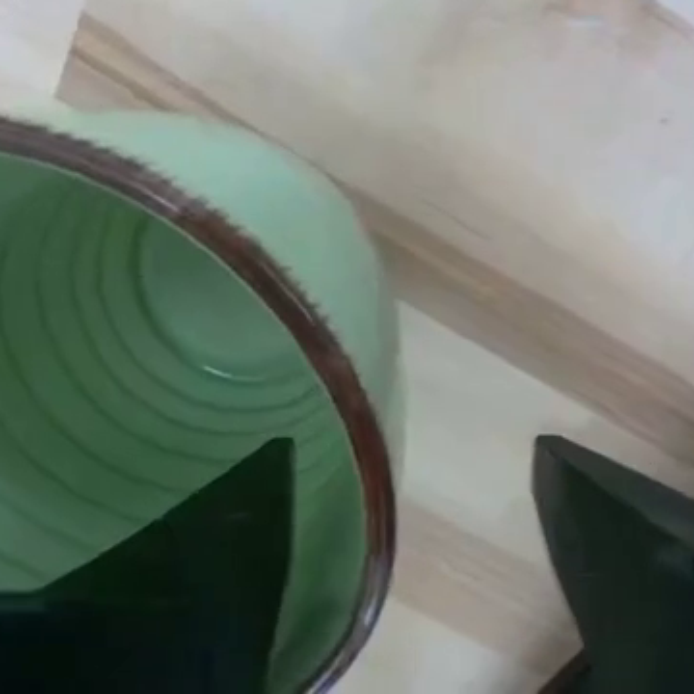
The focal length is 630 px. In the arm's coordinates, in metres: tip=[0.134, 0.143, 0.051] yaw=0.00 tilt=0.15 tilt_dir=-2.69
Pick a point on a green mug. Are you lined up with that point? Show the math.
Green mug: at (110, 346)
Spot straight below the gripper: (428, 319)
Error right in the picture ≈ -0.076 m
Error up in the picture ≈ 0.000 m
Picture right, in the arm's axes = (cos(yaw), sin(yaw)) = (cos(0.00), sin(0.00)) = (1.000, 0.000)
Picture up, in the arm's axes = (-sin(yaw), cos(yaw)) = (0.000, 1.000)
Move = error right × picture right + error up × picture up = -0.076 × (1.000, 0.000) + 0.000 × (0.000, 1.000) = (-0.076, 0.000) m
New position = tip + move = (0.134, 0.143) + (-0.076, 0.000) = (0.058, 0.143) m
Length of the move = √((-0.076)² + 0.000²) = 0.076 m
Lined up (within 0.02 m)? 0.076 ≥ 0.02, so no
